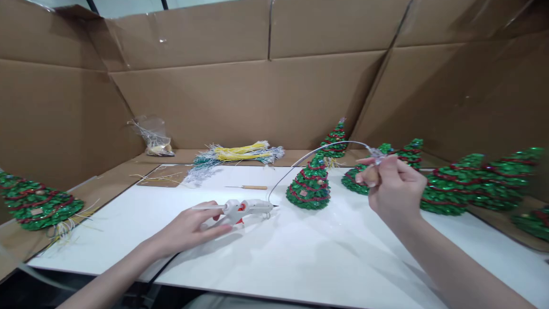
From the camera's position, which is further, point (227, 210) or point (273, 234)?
point (273, 234)

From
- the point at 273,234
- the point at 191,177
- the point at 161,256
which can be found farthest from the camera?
the point at 191,177

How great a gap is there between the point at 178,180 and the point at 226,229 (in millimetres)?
300

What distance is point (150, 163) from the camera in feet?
1.72

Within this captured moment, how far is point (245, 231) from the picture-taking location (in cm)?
29.5

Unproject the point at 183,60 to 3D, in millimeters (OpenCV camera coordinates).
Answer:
(-389, -540, 573)

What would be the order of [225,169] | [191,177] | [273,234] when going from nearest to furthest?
1. [273,234]
2. [191,177]
3. [225,169]

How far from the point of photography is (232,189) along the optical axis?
0.42m

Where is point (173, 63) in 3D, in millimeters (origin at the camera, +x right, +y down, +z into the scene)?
(-415, -504, 539)

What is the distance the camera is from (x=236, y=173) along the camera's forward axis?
0.50 meters

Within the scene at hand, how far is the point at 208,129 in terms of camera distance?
23.59 inches

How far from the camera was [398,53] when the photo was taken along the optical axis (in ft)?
1.73

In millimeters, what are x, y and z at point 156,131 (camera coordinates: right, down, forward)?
(-550, -145, 594)

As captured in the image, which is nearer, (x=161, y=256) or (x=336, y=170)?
(x=161, y=256)

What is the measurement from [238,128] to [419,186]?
540 millimetres

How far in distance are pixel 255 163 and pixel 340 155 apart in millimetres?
338

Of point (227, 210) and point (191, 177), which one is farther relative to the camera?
point (191, 177)

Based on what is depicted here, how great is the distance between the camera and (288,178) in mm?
482

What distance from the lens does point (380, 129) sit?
68.6 cm

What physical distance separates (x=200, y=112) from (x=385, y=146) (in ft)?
1.98

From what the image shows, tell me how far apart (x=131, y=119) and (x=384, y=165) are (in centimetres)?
87.2

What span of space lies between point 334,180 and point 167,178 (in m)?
0.53

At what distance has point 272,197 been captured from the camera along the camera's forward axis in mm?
400
